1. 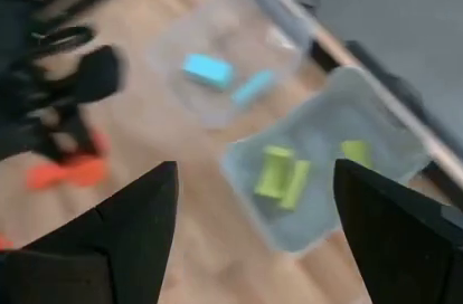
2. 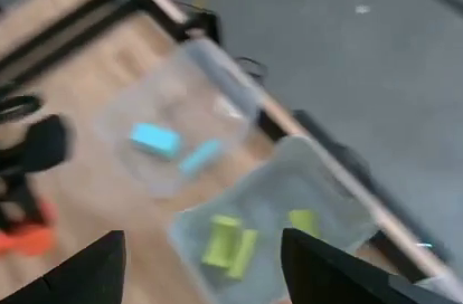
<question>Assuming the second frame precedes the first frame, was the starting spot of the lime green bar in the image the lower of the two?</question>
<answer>Yes</answer>
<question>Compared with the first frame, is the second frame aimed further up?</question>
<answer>Yes</answer>
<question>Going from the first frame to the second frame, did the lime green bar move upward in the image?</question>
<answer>No</answer>
